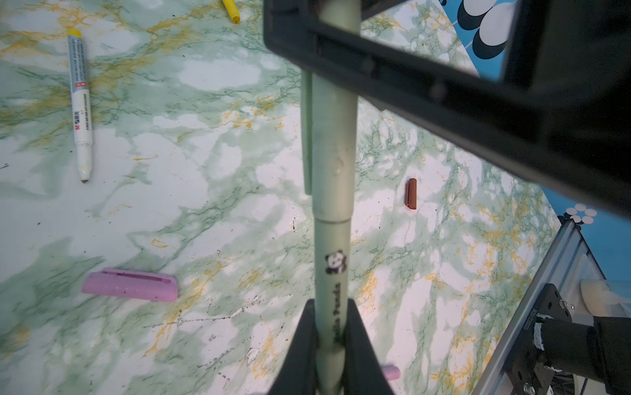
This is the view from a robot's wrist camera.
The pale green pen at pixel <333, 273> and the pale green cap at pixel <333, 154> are 0.03 metres apart.
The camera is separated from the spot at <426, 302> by 0.28 metres.
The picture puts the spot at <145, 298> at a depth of 0.16 metres.
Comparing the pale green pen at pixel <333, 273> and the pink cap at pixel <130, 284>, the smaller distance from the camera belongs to the pale green pen.
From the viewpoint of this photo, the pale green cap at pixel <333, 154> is 0.06 metres away.
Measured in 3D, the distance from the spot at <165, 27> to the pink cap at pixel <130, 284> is 0.24 metres.
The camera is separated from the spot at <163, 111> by 0.21 metres.
